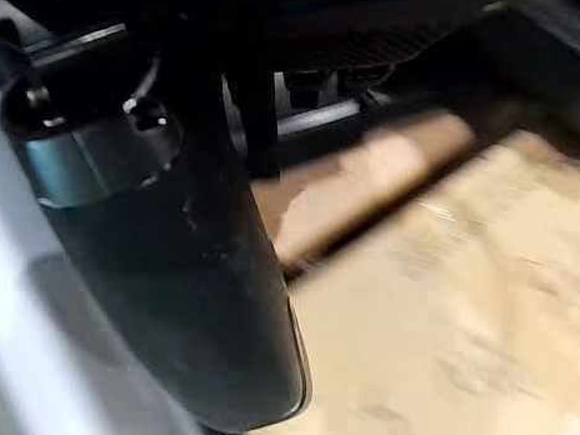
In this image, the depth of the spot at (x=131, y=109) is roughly 4.9 cm.
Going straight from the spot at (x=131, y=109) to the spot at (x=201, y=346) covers 4.7 cm.
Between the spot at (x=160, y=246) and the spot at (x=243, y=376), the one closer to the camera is the spot at (x=160, y=246).
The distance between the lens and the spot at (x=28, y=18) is 5.2 cm.
